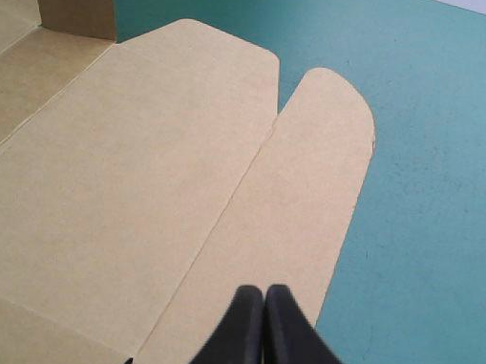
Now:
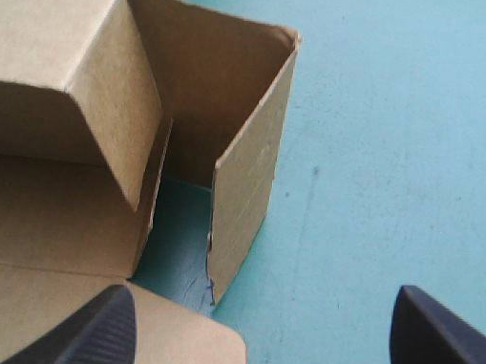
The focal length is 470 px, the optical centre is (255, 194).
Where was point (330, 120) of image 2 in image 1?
[375, 112]
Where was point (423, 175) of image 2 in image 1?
[461, 169]
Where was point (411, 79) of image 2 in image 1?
[454, 94]
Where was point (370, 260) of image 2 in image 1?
[403, 228]
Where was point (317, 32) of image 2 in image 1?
[370, 46]
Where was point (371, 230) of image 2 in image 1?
[406, 204]
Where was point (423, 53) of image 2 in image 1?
[467, 76]
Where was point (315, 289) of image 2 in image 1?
[346, 241]
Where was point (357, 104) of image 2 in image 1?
[402, 104]
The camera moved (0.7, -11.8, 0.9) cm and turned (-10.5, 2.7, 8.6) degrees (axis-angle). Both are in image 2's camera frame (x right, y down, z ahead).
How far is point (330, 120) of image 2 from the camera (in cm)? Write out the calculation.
Match in image 1: (375, 112)
Lens distortion: small
Without the rotation = (375, 112) rotated by (10.5, -2.7, -8.6) degrees = (337, 4)
Shift in y = 4 - 120 = -116 px
Pixels from centre = 4 - 194 = -190 px
Depth = (focal length × move down - pixels from centre × move ahead) / shift = (470 × (-11.8) - (-190) × 0.9) / (-116) = (-5546 - (-171)) / (-116) = -5375 / (-116) = 46.3 cm
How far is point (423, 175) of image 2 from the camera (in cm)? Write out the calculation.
Match in image 1: (461, 169)
Lens distortion: small
Without the rotation = (461, 169) rotated by (10.5, -2.7, -8.6) degrees = (429, 53)
Shift in y = 53 - 175 = -122 px
Pixels from centre = 53 - 194 = -141 px
Depth = (focal length × move down - pixels from centre × move ahead) / shift = (470 × (-11.8) - (-141) × 0.9) / (-122) = (-5546 - (-126.9)) / (-122) = -5419.1 / (-122) = 44.4 cm
